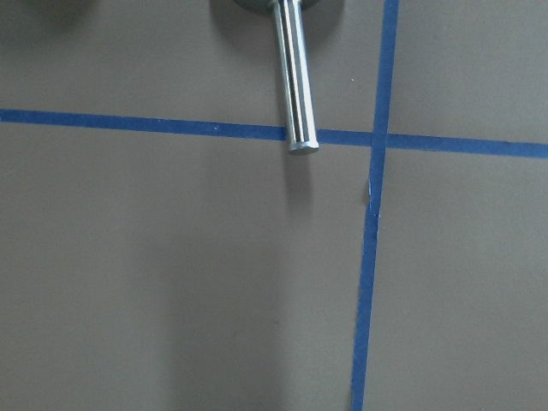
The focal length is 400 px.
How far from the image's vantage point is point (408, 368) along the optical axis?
283 millimetres

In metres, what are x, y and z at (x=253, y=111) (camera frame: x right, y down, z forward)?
(-0.015, -0.067, 0.287)

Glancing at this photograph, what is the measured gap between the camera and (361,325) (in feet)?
0.935

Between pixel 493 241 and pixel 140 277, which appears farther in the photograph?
pixel 140 277

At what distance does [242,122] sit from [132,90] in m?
0.087

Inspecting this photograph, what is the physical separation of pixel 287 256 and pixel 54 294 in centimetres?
18.2

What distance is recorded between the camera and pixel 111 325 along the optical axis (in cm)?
30.1

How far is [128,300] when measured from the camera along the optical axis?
29.9 centimetres

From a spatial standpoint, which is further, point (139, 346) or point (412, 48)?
point (139, 346)

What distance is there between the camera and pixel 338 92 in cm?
28.2

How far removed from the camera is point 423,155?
0.913ft

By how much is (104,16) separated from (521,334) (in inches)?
14.94

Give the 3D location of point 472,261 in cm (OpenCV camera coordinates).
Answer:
(13.8, 4.0, 27.8)

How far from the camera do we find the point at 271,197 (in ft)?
0.945

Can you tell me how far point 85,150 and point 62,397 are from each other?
19.2 cm

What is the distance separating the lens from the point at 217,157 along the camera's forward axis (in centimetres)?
29.1

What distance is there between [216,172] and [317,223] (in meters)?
0.083

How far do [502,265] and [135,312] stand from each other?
0.878ft

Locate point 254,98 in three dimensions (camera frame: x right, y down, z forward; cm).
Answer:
(-1.5, -7.7, 28.7)

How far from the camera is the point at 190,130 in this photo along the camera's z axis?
29.1cm

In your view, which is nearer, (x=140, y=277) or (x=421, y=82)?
(x=421, y=82)
